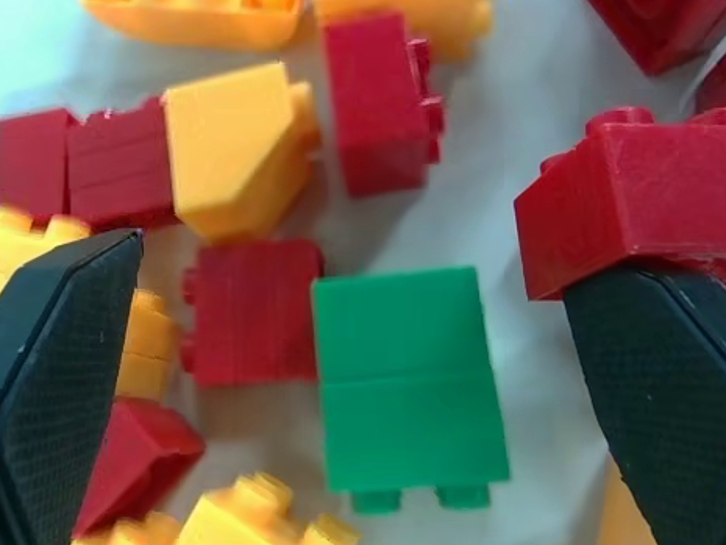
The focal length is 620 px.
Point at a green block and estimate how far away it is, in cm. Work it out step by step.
Pixel: (405, 380)
Opposite edges: (401, 272), (419, 486)
Apparent span = √((419 - 401)² + (486 - 272)²) = 215 px
Actual span ≈ 3.5 cm
Depth = focal length · actual span / apparent span = 620 · 3.5 / 215 = 10.1 cm
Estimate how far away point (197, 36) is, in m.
0.164
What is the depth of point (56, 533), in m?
0.069
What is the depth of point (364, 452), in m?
0.101
